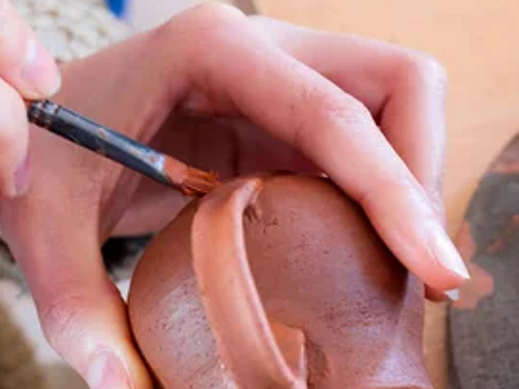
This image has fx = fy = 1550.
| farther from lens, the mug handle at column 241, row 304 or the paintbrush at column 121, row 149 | The paintbrush. |
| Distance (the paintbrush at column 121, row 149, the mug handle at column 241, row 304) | 8 cm. |
